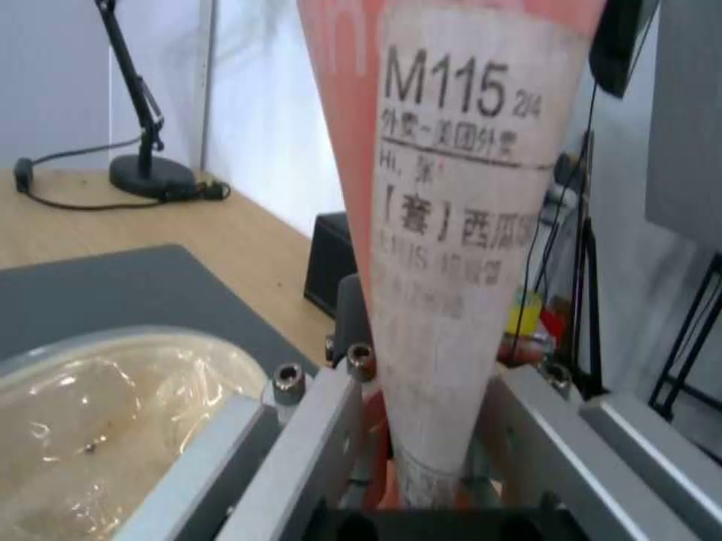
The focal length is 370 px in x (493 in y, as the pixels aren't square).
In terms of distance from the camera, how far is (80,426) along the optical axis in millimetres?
228

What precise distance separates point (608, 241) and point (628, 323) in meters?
0.35

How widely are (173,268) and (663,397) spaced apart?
7.796 feet

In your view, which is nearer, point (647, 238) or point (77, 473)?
point (77, 473)

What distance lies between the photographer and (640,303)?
6.321ft

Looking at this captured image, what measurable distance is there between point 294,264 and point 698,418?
2252 millimetres

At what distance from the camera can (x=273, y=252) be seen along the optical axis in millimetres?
602

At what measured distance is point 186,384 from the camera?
0.26 meters

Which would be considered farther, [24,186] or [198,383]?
[24,186]

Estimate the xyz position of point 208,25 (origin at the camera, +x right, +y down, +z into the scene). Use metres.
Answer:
(-0.328, -0.392, 0.783)

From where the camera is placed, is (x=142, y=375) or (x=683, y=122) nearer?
(x=142, y=375)

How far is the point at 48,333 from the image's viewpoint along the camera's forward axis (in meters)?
0.31

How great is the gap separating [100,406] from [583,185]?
7.262 feet

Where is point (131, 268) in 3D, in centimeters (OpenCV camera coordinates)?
(-25.7, 0.1, 40.7)

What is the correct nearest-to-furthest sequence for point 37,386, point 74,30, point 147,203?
point 37,386
point 147,203
point 74,30

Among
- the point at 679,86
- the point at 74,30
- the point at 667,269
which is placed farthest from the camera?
the point at 667,269

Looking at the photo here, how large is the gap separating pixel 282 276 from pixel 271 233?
128 mm

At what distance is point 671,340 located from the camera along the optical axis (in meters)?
1.88

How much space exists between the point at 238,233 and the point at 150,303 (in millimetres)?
264

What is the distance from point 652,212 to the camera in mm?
1358

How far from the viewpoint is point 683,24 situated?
3.710ft

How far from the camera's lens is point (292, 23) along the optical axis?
65.7 cm

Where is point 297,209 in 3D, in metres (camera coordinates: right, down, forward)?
(-0.122, -0.084, 0.698)
